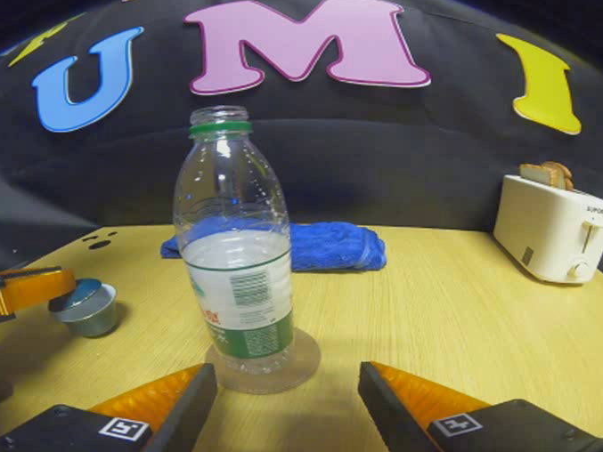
For this image, is the camera closer to the spot at pixel (90, 140) or not, when compared with the spot at pixel (362, 412)? Return JSON.
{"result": false}
For this image, is the camera closer to the spot at pixel (125, 249) or not, when compared with the spot at pixel (159, 207)? Return JSON.
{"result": true}
For this image, is the camera closer to the spot at pixel (143, 304) or not, when compared with the spot at pixel (347, 213)? Return JSON.
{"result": true}
Given 1100 millimeters, is the spot at pixel (396, 202) nearer the camera than that? Return JSON.
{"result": true}
Roughly how far is the spot at pixel (396, 202) from the spot at pixel (347, 213) in the actual scene? (in mm) Return JSON.
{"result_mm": 104}
